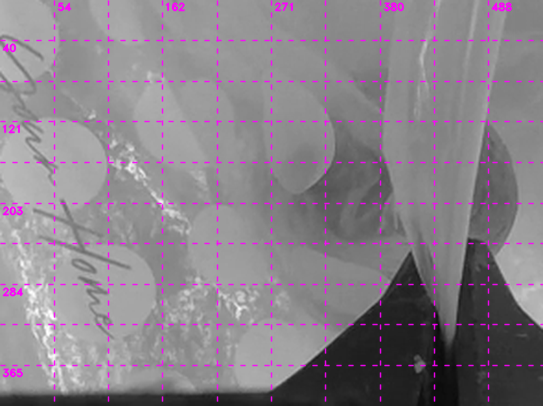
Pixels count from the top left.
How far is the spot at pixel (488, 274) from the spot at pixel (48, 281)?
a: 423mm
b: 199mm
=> b: 199mm
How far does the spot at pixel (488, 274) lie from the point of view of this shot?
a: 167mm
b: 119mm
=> b: 119mm
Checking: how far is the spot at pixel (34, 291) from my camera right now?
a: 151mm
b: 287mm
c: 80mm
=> b: 287mm
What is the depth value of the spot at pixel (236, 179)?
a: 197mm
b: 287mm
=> b: 287mm
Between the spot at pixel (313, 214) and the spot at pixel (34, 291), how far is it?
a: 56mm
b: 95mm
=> b: 95mm
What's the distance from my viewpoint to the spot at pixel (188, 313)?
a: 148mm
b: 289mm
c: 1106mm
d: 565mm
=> b: 289mm
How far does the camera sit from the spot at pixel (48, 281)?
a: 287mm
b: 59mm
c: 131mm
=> a: 287mm
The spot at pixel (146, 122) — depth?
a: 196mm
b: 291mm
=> b: 291mm
